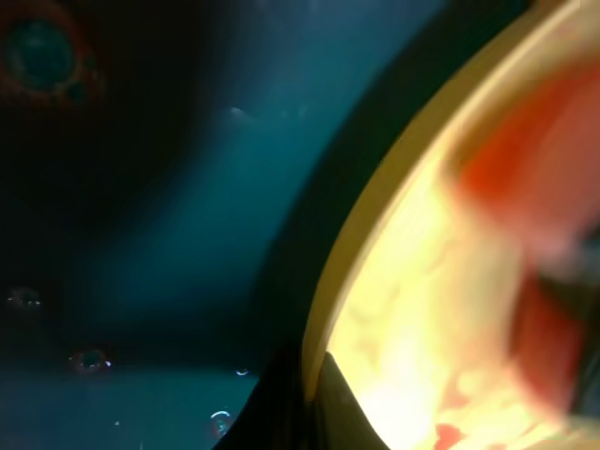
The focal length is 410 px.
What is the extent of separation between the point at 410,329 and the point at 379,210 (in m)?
0.037

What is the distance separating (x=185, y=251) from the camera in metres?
0.076

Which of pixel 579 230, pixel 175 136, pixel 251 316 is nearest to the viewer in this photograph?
pixel 175 136

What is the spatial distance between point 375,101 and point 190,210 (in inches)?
1.57

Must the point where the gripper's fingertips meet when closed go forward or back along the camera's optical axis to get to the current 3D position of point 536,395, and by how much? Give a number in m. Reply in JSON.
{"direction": "forward", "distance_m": 0.036}

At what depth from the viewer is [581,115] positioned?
0.303 feet

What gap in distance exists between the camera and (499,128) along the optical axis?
8.8 cm

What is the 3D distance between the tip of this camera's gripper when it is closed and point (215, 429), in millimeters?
27

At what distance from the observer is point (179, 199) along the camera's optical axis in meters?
0.072

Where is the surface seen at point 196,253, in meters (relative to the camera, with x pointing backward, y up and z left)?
(-0.077, -0.005, 0.020)

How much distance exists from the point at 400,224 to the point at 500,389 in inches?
2.91

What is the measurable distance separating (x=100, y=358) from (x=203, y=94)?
5.5 cm

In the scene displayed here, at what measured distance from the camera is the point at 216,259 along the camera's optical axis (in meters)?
0.079

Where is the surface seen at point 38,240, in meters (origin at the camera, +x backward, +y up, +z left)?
(-0.067, -0.003, 0.043)

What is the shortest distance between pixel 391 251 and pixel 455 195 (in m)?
0.019

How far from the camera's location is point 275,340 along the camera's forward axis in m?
0.093

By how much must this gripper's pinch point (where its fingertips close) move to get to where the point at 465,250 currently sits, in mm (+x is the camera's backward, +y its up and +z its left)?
(-5, 28, -41)

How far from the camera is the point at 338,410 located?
0.065 meters

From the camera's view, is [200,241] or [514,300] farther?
[514,300]

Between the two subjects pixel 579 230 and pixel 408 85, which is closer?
pixel 408 85

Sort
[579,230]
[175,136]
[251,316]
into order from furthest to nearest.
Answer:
[579,230] > [251,316] > [175,136]

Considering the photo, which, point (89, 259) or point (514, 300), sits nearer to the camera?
point (89, 259)

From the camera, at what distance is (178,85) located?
0.209 feet

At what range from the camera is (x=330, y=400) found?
0.224ft

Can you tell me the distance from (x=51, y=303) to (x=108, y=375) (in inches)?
0.81

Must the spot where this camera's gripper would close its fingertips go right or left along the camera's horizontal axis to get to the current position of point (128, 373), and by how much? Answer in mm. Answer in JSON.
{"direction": "left", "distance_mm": 35}

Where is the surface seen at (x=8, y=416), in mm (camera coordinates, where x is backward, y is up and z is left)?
(-80, -38, 58)
